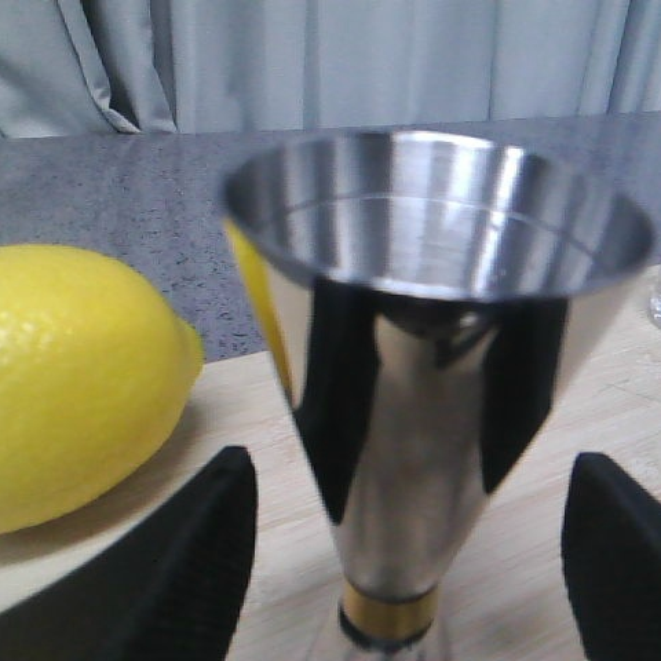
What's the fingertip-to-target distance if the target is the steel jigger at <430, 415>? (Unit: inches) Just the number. 2.3
